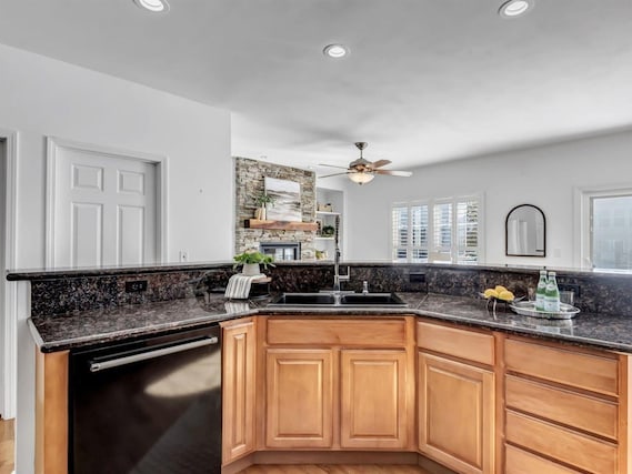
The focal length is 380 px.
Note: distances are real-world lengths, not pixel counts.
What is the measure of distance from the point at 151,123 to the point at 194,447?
270 cm

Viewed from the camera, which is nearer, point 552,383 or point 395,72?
point 552,383

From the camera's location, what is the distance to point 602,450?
1.45 meters

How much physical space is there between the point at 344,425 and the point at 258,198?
4614mm

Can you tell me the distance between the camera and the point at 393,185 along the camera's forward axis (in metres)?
7.48

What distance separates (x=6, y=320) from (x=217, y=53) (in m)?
2.39

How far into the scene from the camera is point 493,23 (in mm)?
2258

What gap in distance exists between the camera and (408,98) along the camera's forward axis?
11.6 feet

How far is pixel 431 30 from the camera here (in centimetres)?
235

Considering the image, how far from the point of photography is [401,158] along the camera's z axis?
20.3 feet

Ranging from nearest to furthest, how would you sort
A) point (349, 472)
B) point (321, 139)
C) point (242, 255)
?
point (349, 472) < point (242, 255) < point (321, 139)

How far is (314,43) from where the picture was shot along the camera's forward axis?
8.40 feet

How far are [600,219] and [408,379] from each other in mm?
4402

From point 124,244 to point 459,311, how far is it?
9.04ft

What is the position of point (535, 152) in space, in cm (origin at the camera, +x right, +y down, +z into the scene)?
(322, -123, 539)

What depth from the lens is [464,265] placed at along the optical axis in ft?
8.41

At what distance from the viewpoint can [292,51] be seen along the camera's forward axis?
2674 mm

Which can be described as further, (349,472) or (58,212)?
(58,212)

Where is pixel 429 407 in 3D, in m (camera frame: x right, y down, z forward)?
(0.62, 0.93, 2.03)

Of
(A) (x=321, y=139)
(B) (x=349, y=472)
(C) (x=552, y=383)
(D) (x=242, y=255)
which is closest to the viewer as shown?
(C) (x=552, y=383)

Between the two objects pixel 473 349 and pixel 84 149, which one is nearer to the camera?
pixel 473 349

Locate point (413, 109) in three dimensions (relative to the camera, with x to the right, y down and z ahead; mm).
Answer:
(1008, -1314, 3840)

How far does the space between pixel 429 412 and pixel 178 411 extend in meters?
1.29
